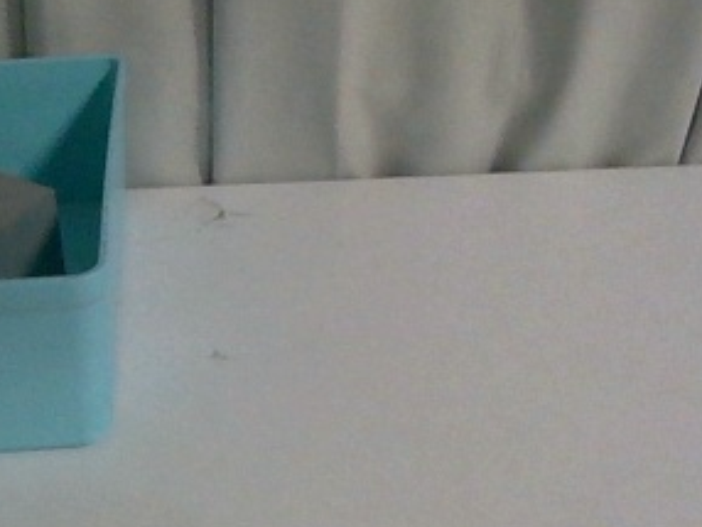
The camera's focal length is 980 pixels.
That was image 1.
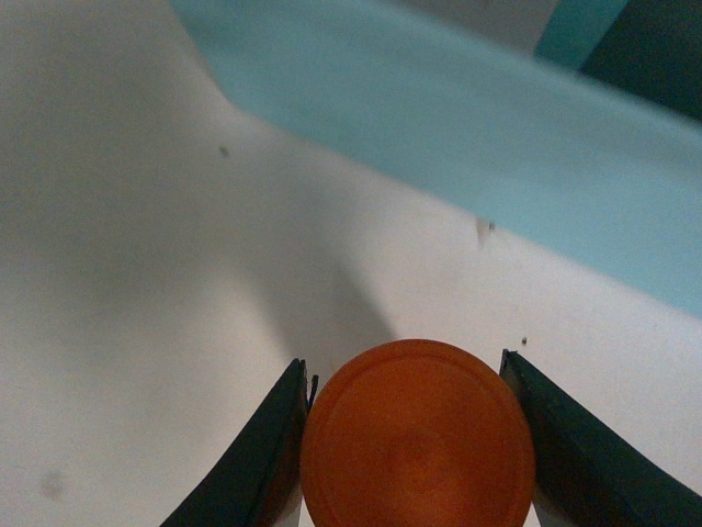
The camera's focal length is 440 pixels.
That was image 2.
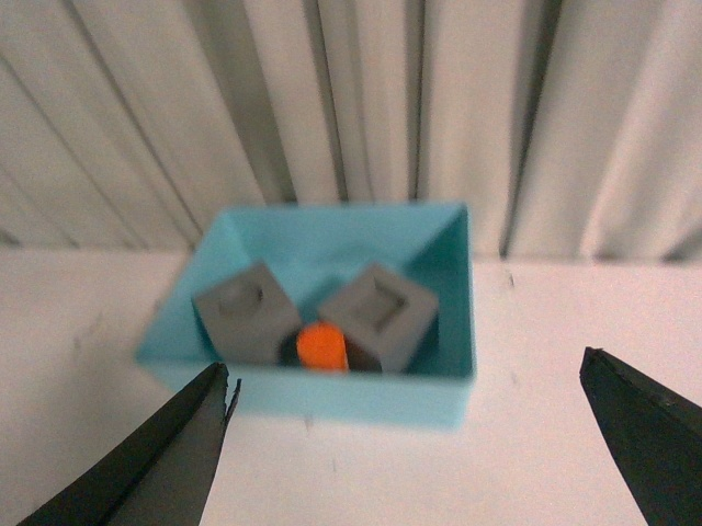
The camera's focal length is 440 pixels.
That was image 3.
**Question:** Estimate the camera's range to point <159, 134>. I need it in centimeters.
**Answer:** 51.5

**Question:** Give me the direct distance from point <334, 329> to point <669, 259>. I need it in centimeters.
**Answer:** 41.6

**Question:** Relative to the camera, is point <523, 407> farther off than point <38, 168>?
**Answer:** No.

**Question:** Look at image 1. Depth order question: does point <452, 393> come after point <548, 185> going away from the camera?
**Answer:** No.

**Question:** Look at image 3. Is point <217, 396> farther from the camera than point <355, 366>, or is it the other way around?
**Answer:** point <355, 366>

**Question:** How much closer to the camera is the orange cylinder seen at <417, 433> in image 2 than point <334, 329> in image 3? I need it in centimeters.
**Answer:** 34.0

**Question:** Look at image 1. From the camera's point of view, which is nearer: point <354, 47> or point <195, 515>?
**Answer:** point <195, 515>

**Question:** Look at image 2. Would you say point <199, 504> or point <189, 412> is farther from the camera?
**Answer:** point <189, 412>

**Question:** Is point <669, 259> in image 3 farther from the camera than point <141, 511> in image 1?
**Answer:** Yes.

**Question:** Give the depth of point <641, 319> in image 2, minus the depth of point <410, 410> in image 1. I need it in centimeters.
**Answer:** -29.1

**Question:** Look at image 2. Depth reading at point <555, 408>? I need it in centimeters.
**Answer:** 7.5

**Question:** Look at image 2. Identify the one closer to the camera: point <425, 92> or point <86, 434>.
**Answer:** point <425, 92>

